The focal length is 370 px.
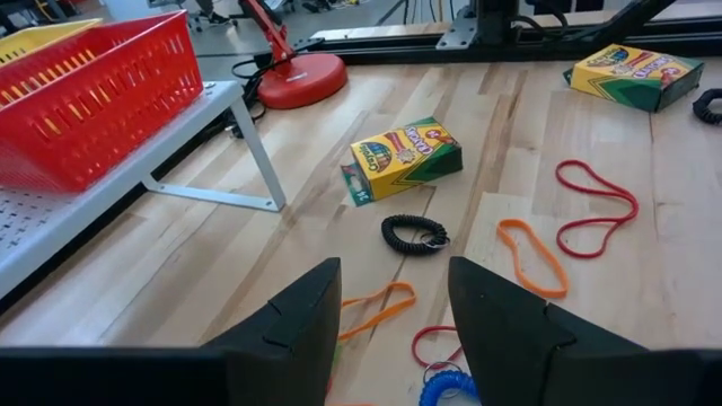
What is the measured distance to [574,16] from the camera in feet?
1.82

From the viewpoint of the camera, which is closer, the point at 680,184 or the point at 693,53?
the point at 680,184

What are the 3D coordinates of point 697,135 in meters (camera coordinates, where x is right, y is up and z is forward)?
(0.307, 0.065, 0.332)

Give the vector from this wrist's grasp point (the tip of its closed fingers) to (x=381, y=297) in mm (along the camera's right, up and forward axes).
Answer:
(3, -50, 171)

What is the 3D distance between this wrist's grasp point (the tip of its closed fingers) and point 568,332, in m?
0.05

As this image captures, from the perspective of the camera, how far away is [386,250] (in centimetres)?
31.3

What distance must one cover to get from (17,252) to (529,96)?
484 mm

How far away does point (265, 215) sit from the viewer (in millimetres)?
381

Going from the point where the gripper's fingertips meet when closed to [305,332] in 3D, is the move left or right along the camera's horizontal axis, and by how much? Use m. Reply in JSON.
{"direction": "left", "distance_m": 0.020}

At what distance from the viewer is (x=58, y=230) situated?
198mm

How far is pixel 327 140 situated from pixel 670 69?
378 mm

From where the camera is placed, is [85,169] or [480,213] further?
[480,213]

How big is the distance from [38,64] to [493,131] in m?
0.41

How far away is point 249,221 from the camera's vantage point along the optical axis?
38.0 centimetres

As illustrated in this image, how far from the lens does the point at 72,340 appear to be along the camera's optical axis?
313mm

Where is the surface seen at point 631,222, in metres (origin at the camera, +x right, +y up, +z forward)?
(0.207, -0.012, 0.280)

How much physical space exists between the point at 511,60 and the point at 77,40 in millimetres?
500

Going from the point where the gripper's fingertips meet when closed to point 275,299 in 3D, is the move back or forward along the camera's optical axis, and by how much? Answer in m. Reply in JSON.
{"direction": "back", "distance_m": 0.033}

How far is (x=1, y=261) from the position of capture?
18.1 centimetres

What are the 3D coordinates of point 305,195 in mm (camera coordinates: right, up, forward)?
(-63, 12, 392)

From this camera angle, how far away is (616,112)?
383mm

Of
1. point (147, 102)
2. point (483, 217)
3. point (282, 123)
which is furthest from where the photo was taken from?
point (282, 123)

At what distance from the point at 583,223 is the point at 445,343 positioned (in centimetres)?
15.1

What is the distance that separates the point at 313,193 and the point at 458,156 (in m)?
0.15

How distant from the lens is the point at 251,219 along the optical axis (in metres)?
0.38

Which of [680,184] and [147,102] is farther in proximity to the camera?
[680,184]

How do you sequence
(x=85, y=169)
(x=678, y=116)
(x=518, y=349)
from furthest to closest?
(x=678, y=116)
(x=85, y=169)
(x=518, y=349)
